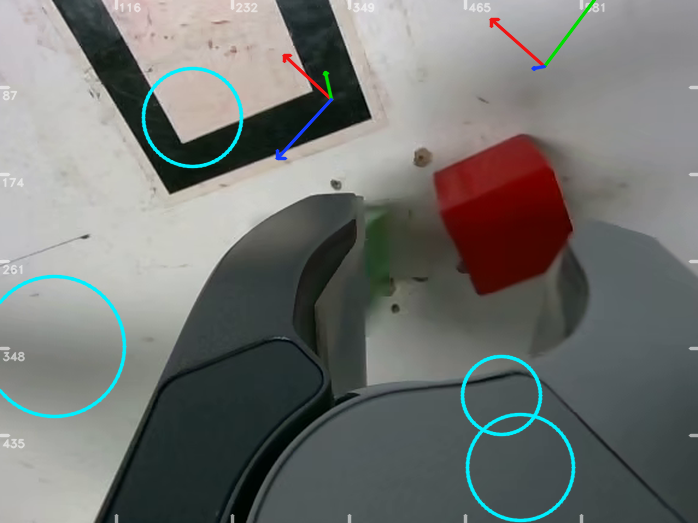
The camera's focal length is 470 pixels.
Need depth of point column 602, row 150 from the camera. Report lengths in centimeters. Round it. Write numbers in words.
eighteen centimetres
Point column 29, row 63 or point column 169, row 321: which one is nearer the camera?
point column 29, row 63
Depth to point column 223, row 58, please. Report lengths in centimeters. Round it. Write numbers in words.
eighteen centimetres
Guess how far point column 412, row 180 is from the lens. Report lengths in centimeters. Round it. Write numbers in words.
twenty centimetres
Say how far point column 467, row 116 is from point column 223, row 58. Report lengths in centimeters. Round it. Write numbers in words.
ten centimetres
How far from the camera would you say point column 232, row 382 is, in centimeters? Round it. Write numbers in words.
seven centimetres
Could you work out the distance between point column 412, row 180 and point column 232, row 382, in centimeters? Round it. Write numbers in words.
fourteen centimetres
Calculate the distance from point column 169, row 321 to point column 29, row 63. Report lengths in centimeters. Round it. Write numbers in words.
thirteen centimetres
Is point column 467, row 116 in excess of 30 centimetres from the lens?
no
